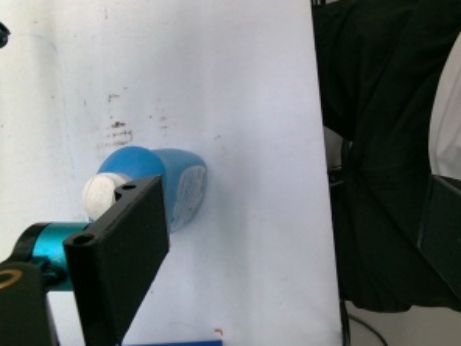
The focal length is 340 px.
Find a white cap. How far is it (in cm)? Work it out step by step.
Location: (98, 198)
Opposite edges: (84, 208), (117, 175)
Apparent span = sqrt((117 - 84)^2 + (208 - 175)^2) = 47 px
Real span ≈ 2.8 cm
Distance from the camera = focal length * real span / apparent span = 340 * 2.8 / 47 = 20.3 cm
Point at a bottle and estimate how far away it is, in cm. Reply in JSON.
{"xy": [134, 162], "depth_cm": 23.1}
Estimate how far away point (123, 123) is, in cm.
39.8
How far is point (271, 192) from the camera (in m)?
0.397
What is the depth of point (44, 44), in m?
0.396
